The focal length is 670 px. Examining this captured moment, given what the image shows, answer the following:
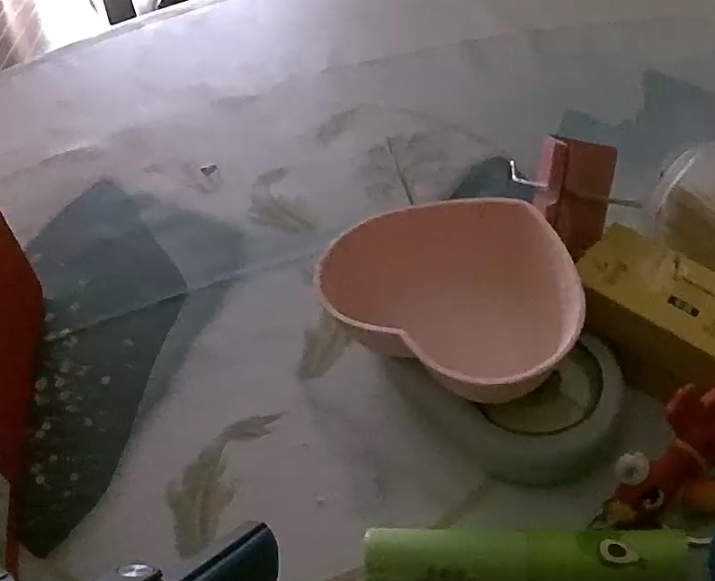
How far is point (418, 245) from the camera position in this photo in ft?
0.65

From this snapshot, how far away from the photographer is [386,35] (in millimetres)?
385

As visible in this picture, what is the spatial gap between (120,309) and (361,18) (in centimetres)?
25.0

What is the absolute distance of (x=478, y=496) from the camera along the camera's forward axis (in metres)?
0.18

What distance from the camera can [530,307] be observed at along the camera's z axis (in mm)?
177

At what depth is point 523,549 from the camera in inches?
5.86

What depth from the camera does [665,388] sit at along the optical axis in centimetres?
17.9

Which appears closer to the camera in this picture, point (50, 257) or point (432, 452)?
point (432, 452)

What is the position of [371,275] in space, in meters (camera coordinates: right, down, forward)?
(0.004, -0.004, 0.193)

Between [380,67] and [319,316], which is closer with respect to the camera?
[319,316]

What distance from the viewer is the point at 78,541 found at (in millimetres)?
188

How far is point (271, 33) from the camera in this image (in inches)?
16.11

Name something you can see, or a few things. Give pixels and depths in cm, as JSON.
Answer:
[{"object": "red crab toy", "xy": [710, 451], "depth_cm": 14.9}, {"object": "green tape roll", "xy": [557, 429], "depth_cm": 17.2}, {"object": "pink heart bowl", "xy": [453, 308], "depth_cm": 18.3}, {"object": "green tube", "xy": [525, 561], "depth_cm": 14.7}, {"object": "yellow box", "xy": [692, 312], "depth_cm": 17.2}]

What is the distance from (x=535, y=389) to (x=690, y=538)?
0.06 meters

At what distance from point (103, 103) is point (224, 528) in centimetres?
29.5

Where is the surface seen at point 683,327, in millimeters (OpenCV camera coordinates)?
(88, 9, 168)

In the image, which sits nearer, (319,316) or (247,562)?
(247,562)

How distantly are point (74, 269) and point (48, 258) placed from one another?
22mm
